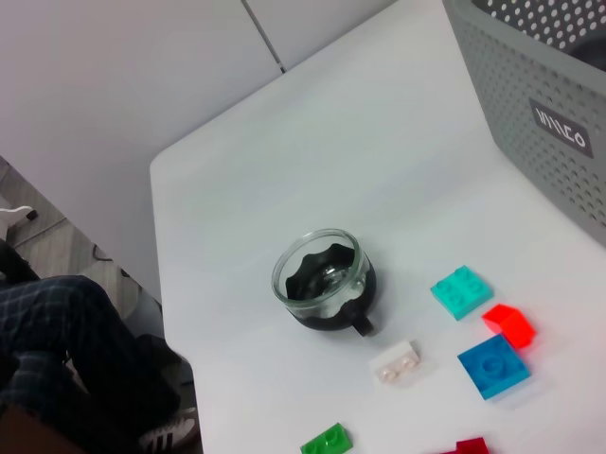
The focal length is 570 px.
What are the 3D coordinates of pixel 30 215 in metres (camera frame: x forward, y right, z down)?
(3.069, -1.475, -0.076)

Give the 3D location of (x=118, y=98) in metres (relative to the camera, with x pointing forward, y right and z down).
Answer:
(0.778, -0.256, -0.176)

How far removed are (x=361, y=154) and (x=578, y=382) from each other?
0.32m

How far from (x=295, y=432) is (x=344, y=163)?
288 millimetres

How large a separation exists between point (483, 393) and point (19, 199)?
343.6 centimetres

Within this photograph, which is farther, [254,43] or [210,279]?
[254,43]

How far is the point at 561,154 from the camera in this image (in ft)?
1.17

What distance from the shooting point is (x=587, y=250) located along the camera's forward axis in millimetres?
394

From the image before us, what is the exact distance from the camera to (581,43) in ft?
1.67

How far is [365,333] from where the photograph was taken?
425 mm

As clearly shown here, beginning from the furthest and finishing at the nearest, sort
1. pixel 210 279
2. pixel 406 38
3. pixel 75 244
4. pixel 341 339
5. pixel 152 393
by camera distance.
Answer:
pixel 75 244 > pixel 152 393 > pixel 406 38 > pixel 210 279 > pixel 341 339

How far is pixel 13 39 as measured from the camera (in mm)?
701

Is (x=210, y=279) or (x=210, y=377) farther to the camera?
(x=210, y=279)

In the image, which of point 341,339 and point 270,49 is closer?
point 341,339

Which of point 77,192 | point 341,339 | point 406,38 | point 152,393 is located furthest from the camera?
point 152,393

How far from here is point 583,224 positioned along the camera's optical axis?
388 millimetres

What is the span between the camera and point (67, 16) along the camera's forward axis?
701 mm

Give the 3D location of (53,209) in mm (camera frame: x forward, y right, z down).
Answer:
(2969, -1311, -103)

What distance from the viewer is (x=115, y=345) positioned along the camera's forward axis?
1.39m

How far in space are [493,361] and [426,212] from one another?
16.3 cm

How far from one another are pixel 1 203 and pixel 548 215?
331.0cm

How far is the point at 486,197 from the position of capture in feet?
1.54

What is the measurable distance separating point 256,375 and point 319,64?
0.47 meters
